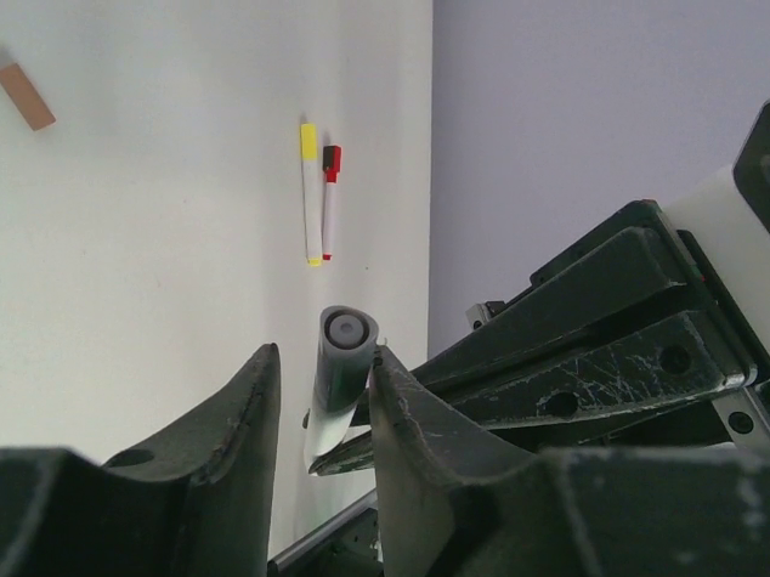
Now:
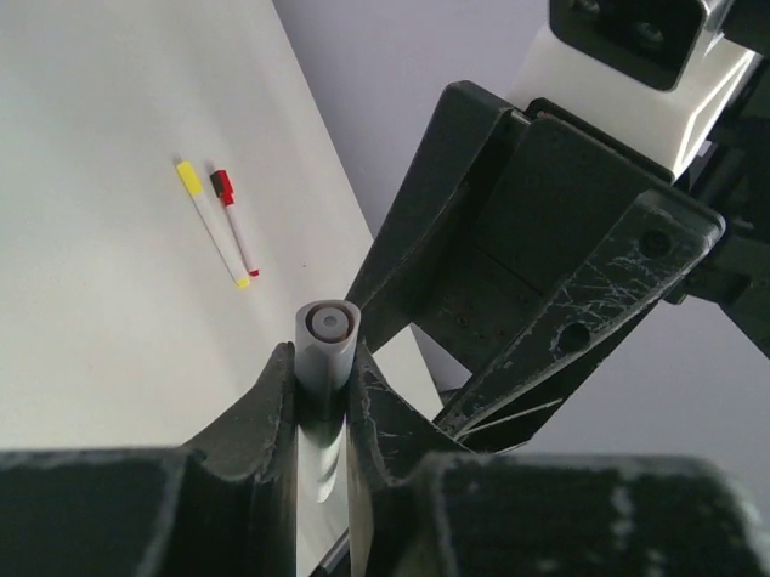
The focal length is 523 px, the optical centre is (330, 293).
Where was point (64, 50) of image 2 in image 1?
out of view
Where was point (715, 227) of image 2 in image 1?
moved
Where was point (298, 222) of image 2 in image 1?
[375, 225]
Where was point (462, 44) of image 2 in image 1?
[592, 127]
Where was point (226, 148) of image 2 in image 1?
[343, 129]
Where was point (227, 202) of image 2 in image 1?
[330, 179]
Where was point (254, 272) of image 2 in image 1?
[326, 256]
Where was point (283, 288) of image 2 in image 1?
[340, 282]
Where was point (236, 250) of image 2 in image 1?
[319, 229]
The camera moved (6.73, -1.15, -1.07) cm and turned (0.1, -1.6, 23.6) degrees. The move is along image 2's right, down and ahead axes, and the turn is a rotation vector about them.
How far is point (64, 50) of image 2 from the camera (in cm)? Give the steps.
Match in image 1: out of view, so can't triangulate
Depth by eye ≈ 40.8 cm
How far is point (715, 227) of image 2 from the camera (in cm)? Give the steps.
Match in image 1: it moved, so can't triangulate
Depth by eye ≈ 13.2 cm
